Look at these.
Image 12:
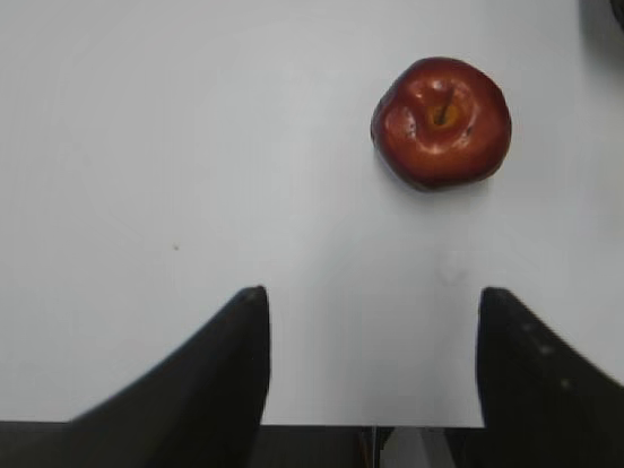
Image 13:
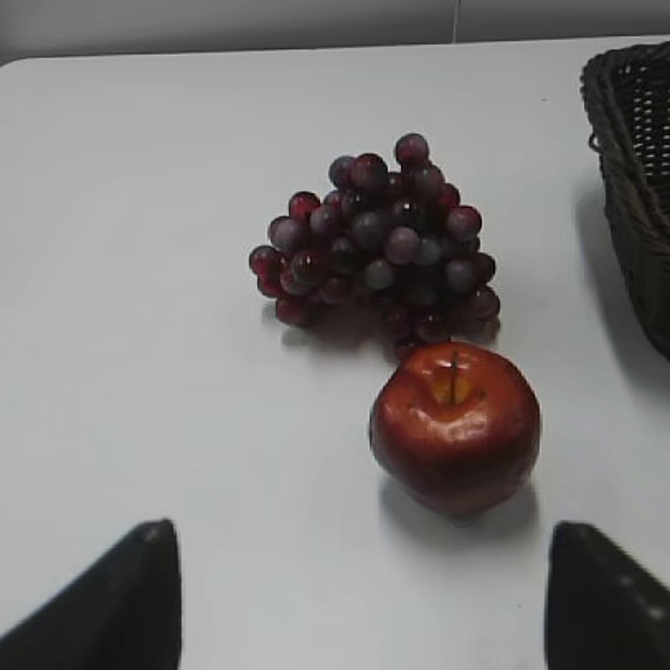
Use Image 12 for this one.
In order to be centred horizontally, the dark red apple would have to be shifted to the left.
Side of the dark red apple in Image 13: right.
